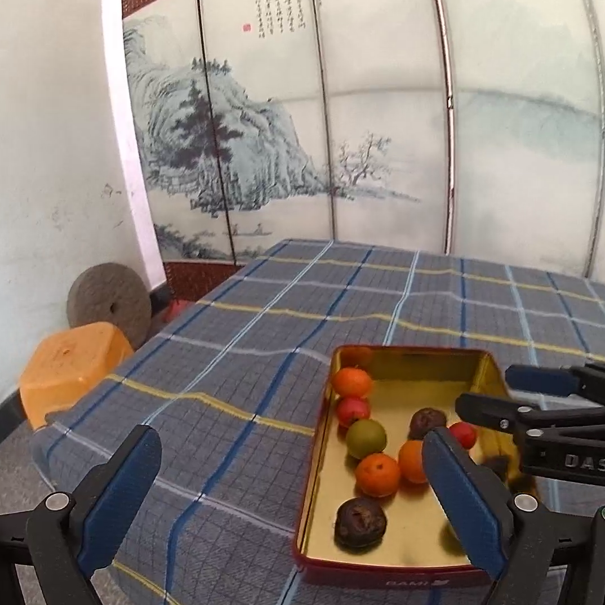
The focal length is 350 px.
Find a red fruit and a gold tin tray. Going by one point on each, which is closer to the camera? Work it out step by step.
Red fruit: at (352, 409), depth ≈ 31.0 cm
Gold tin tray: at (424, 373), depth ≈ 36.0 cm
Comparison: 31.0 < 36.0
Answer: red fruit
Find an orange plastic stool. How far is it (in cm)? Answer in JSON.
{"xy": [72, 373], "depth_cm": 70.5}
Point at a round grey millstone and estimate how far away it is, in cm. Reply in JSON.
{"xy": [109, 305], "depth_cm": 149.2}
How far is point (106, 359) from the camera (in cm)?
77.6
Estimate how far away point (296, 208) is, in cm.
132.1
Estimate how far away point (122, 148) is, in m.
1.443
